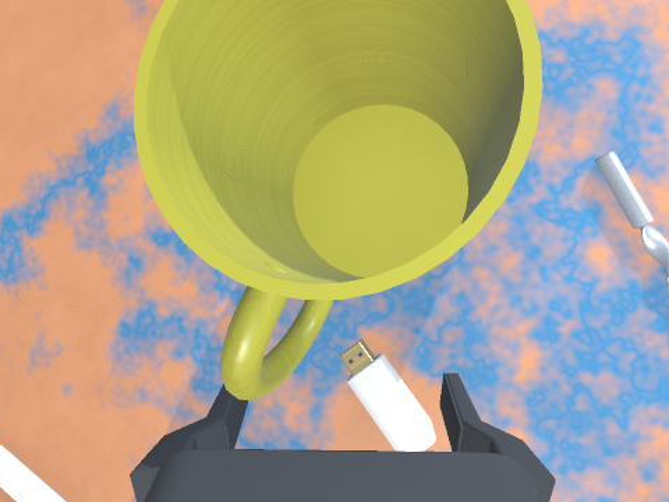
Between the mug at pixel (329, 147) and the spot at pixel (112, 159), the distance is 11 centimetres.
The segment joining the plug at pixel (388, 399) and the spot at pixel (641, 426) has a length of 9 centimetres.
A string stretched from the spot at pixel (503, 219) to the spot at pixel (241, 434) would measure 14 centimetres.
